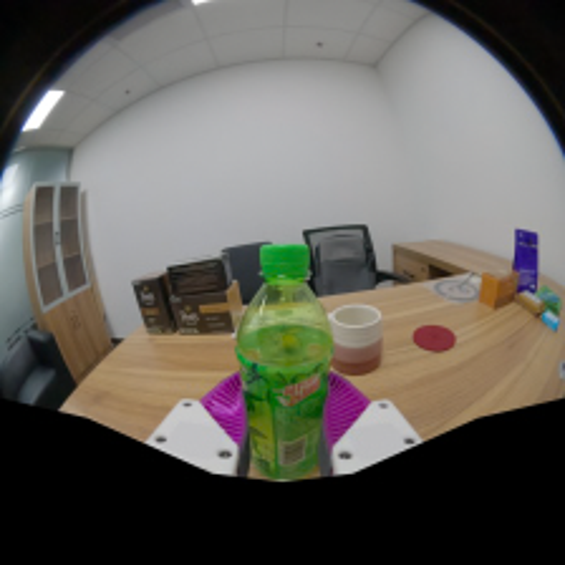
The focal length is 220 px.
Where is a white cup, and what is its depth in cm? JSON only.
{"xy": [356, 336], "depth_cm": 27.3}
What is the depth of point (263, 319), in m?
0.098
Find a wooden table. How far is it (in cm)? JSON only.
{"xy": [455, 361], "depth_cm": 24.3}
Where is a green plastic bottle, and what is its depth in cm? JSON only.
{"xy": [283, 366], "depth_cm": 9.3}
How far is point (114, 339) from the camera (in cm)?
196.1
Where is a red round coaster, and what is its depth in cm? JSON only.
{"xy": [435, 336], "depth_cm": 32.0}
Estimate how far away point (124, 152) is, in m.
1.445
